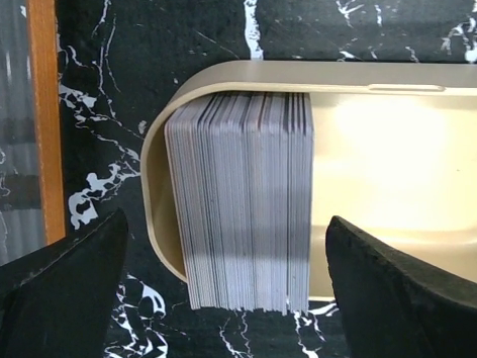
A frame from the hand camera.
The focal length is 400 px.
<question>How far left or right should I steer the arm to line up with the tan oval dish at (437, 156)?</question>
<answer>9.8 cm right.</answer>
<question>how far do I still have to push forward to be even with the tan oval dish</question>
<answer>About 4.3 cm.</answer>
